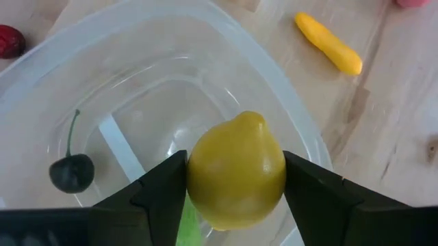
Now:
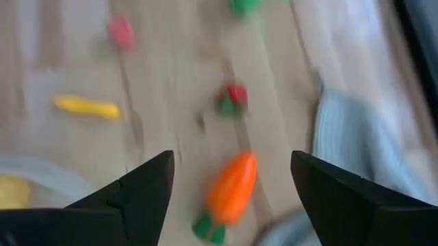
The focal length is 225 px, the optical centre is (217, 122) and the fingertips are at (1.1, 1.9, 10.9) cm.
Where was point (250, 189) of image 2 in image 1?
out of view
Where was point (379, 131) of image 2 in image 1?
out of view
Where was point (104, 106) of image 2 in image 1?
[349, 53]
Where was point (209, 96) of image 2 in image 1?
out of view
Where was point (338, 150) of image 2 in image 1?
out of view
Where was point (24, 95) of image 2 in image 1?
out of view
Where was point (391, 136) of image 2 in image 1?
out of view
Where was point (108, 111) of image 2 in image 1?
[352, 62]
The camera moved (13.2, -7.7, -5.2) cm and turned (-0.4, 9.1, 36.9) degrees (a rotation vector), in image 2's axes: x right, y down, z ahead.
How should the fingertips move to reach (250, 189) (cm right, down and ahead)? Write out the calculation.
Same point in image 1: out of view, so can't triangulate
Estimated depth ≈ 21.4 cm
Right of the camera = (x - centre x) * depth / focal length = (250 - 217) * 21.4 / 225 = 3.1 cm
Down from the camera = (y - centre y) * depth / focal length = (189 - 122) * 21.4 / 225 = 6.4 cm
From the fingertips = (right, down, depth) - fingertips = (3.1, 6.4, 21.4) - (1.1, 1.9, 10.9) = (2.0, 4.5, 10.5) cm
Between the fingers? no
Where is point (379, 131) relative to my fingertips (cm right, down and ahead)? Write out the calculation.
Same point in image 1: out of view, so can't triangulate
Estimated depth ≈ 24.0 cm
Right of the camera ≈ 17.5 cm
Down from the camera ≈ 1.0 cm
From the fingertips = (right, down, depth) - fingertips = (17.5, 1.0, 24.0) - (1.1, 1.9, 10.9) = (16.4, -0.9, 13.1) cm
Between the fingers? no
